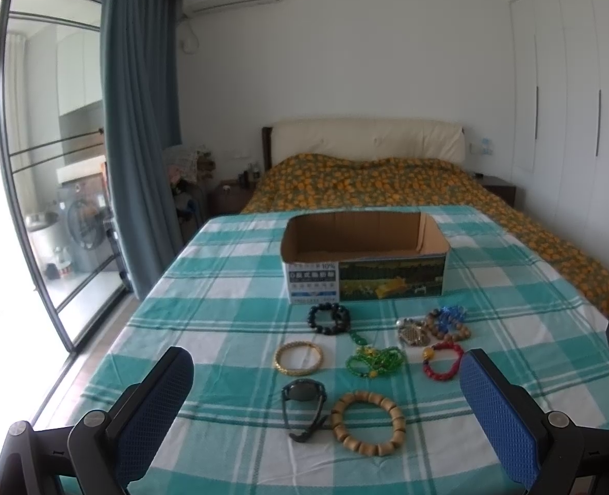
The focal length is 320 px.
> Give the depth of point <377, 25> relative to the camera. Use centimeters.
About 219.4cm from the camera.
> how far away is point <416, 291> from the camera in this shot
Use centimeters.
52.0cm.
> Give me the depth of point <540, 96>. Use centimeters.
Approximately 195.5cm.
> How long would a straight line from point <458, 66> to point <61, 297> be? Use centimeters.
Roughly 350.6cm in a straight line.
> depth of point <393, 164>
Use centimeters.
239.2cm.
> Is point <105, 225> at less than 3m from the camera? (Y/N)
Y
